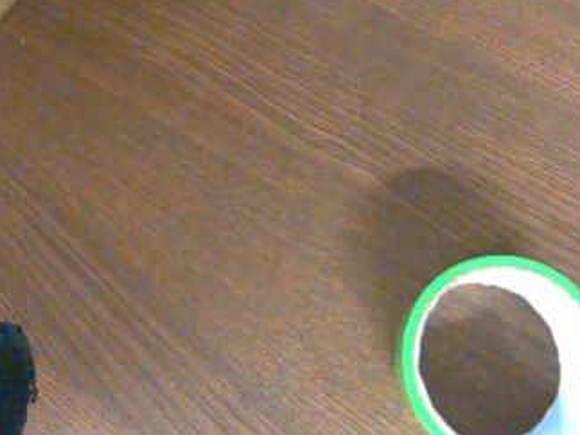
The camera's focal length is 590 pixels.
the green tape roll near (570,360) offset left or right (cm) = right by 12.5
vertical aim offset for the green tape roll near (570,360), gripper frame (cm) = down by 14.8
depth of the green tape roll near (570,360) (cm) = 28.4
